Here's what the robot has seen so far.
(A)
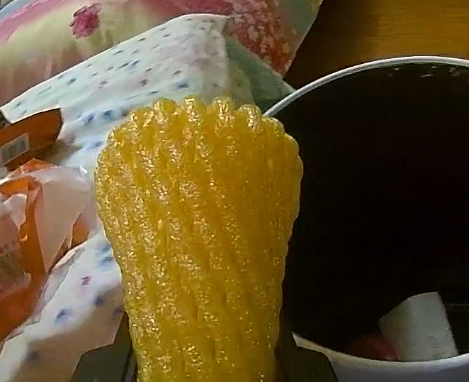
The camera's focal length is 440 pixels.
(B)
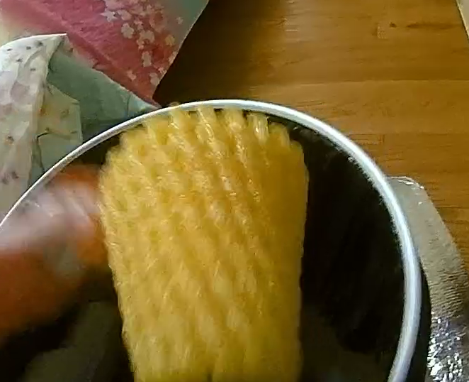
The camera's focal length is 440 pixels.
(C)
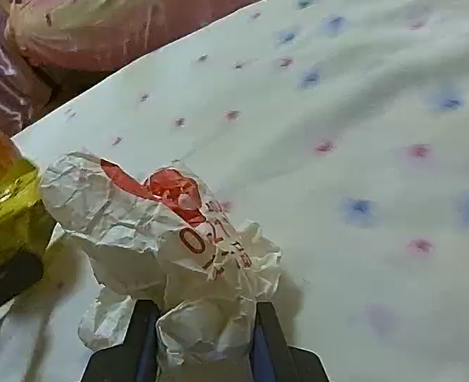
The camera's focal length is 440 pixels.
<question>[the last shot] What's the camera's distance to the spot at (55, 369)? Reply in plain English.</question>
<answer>Estimated at 179 mm.</answer>
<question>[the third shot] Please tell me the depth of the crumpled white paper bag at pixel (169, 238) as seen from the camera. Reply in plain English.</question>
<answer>It's roughly 104 mm from the lens.</answer>
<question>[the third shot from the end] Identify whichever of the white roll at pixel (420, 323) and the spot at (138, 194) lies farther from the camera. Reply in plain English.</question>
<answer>Probably the white roll at pixel (420, 323).</answer>
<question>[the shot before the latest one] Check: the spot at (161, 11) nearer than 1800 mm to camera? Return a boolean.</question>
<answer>True</answer>
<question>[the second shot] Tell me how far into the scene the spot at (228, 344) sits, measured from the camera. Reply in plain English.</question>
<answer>I'd say 86 mm.</answer>
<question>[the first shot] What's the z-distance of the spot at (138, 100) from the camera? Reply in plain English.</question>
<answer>The depth is 304 mm.</answer>
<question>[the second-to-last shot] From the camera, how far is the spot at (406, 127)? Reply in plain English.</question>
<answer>I'd say 781 mm.</answer>
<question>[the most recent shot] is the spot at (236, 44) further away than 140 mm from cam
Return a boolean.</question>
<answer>True</answer>
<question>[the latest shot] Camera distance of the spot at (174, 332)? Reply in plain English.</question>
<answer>About 103 mm.</answer>
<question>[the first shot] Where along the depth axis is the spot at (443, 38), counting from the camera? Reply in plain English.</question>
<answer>The camera is 1073 mm from the spot at (443, 38).</answer>
